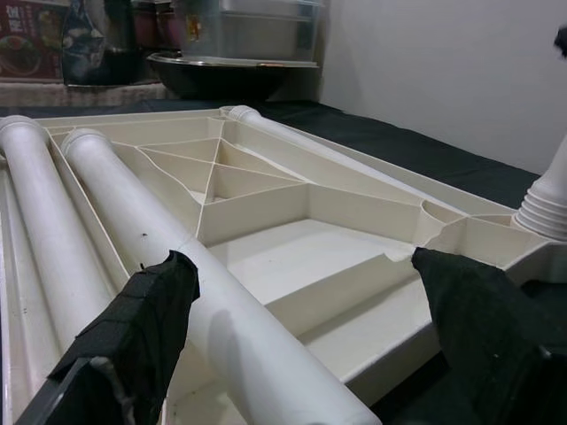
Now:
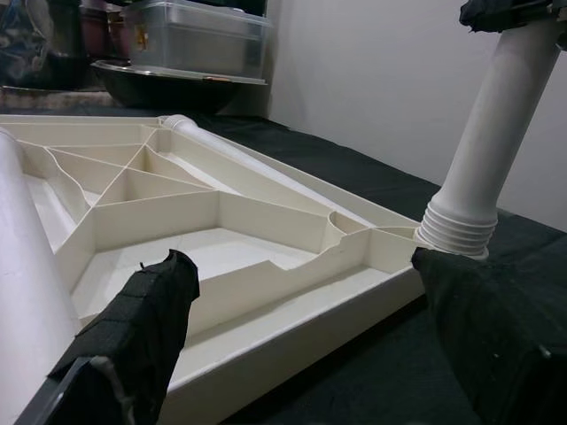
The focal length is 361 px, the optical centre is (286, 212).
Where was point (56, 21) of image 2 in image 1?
[111, 18]
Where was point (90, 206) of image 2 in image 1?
[201, 205]
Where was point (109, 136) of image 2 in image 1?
[182, 131]
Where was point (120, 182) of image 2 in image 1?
[212, 178]
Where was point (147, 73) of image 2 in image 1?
[200, 63]
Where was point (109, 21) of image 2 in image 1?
[157, 12]
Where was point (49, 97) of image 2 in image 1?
[108, 93]
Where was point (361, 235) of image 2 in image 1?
[458, 225]
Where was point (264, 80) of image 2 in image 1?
[316, 62]
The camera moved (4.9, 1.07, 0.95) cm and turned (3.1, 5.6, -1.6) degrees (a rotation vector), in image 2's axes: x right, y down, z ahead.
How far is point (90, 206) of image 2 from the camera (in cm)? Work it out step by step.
In image 1: (201, 205)
Lens distortion: small
Corrected for the turn = (201, 205) rotated by (-3.1, -5.6, 1.6) degrees = (163, 222)
Parallax in x = 163 - 90 = 73 px
Pixels from centre = 163 - 286 = -123 px
Depth = (focal length * move right - pixels from centre * move ahead) / parallax = (361 * 4.9 - (-123) * 0.95) / 73 = (1768.9 - (-116.85)) / 73 = 1885.75 / 73 = 25.8 cm
